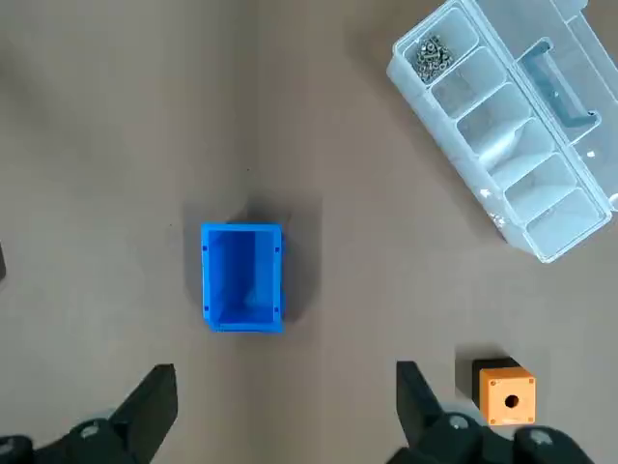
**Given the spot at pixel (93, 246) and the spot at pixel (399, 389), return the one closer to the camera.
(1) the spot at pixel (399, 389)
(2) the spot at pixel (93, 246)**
1

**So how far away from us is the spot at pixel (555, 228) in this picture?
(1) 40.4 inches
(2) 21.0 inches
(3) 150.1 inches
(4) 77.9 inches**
2

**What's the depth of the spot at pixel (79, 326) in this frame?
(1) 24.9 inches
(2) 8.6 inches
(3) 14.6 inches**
1

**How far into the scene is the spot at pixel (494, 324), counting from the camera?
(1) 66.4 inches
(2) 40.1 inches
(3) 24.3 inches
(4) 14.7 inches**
3

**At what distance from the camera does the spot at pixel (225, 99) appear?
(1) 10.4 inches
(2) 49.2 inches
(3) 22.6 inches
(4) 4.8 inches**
3

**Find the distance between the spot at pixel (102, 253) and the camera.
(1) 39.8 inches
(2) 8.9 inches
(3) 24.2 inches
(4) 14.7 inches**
3

